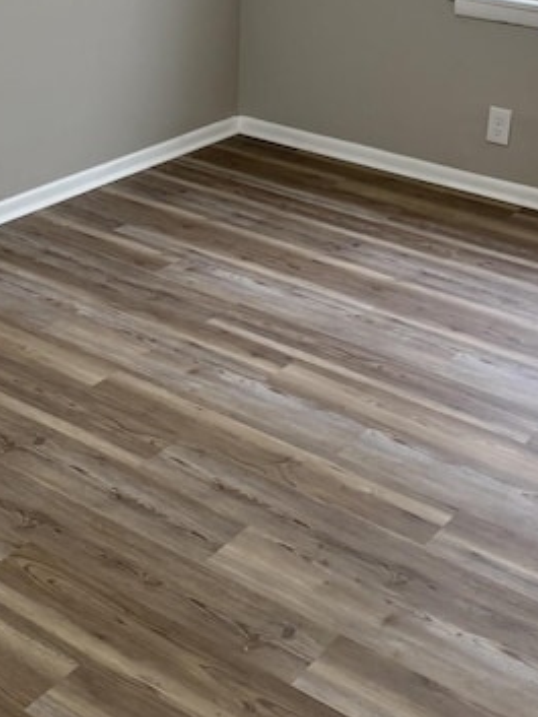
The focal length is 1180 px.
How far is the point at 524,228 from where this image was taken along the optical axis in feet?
13.4

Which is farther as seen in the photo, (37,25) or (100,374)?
(37,25)

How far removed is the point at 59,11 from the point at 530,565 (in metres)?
2.41

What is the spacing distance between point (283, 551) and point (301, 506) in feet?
0.52

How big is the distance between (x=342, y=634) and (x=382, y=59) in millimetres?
2633

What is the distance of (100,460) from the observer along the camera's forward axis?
2784 millimetres

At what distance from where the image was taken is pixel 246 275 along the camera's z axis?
3686 mm

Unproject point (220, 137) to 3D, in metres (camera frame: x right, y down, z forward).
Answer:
(-0.20, -0.91, 4.80)

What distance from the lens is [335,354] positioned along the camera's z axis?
3272mm

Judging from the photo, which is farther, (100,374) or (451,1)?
(451,1)

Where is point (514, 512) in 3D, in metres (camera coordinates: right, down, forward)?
(0.54, 0.33, 2.68)

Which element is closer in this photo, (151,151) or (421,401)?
(421,401)

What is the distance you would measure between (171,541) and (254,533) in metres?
0.18

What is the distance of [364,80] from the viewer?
4459mm

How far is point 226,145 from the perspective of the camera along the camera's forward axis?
4.75 m

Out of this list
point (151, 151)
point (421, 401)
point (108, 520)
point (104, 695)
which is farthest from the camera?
point (151, 151)

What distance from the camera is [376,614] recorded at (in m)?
2.39

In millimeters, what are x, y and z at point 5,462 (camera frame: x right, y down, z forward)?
(-599, 228, 2757)

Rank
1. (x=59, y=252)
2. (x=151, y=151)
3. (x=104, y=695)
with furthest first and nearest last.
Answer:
(x=151, y=151)
(x=59, y=252)
(x=104, y=695)

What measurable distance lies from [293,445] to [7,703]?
96 centimetres

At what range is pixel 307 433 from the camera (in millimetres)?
2922

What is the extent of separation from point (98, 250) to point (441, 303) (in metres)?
1.10

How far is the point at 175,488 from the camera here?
2.70 m
